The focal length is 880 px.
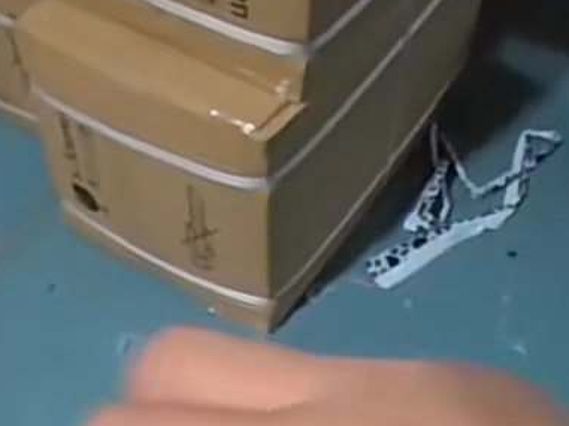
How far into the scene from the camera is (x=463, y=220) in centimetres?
99.7

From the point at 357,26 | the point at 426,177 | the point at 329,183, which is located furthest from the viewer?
the point at 426,177

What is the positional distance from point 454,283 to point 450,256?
3.3cm

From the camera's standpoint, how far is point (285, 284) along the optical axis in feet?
2.840

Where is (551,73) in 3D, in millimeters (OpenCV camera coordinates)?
(324, -169, 1097)

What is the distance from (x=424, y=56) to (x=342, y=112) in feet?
0.642

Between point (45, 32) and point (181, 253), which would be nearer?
point (45, 32)

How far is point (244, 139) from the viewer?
2.361 feet

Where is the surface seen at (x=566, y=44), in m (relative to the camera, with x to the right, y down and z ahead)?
(0.342, -0.204, 1.096)

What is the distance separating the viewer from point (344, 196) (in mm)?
891

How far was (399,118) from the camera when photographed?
95.7cm

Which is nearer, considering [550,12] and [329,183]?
[329,183]

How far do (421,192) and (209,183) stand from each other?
1.087 ft

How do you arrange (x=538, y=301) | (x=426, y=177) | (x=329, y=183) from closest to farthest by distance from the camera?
(x=329, y=183), (x=538, y=301), (x=426, y=177)

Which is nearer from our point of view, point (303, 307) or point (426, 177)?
point (303, 307)

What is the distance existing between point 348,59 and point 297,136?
85mm

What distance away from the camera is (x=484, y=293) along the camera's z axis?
946 mm

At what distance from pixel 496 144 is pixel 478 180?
66mm

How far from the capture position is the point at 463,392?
125 millimetres

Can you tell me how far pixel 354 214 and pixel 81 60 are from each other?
1.096 ft

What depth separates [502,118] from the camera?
1088mm

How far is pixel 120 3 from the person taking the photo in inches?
29.41

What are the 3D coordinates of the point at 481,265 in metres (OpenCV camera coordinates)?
(0.213, 0.057, 0.965)
